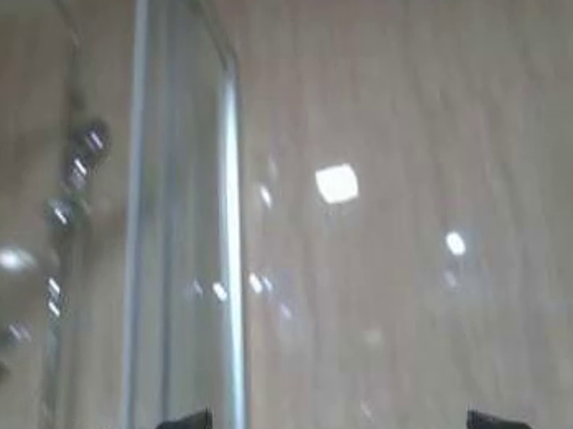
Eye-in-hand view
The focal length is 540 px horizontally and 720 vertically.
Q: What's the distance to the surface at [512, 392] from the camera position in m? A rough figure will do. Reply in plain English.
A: Relative to the camera, the surface at [512, 392] sits at a depth of 1.2 metres.
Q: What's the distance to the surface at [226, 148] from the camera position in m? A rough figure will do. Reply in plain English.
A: Relative to the camera, the surface at [226, 148] sits at a depth of 1.5 metres.
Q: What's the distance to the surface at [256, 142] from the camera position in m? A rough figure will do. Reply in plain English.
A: Relative to the camera, the surface at [256, 142] sits at a depth of 1.5 metres.
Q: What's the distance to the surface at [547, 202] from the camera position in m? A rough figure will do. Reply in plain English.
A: Relative to the camera, the surface at [547, 202] sits at a depth of 1.3 metres.
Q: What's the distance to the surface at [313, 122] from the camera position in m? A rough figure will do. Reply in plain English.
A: Relative to the camera, the surface at [313, 122] sits at a depth of 1.5 metres.
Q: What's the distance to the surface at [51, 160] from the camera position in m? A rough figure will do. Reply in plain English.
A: Relative to the camera, the surface at [51, 160] sits at a depth of 1.7 metres.
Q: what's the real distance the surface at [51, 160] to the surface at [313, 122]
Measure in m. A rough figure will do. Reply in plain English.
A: A straight line from the surface at [51, 160] to the surface at [313, 122] would be 0.8 metres long.
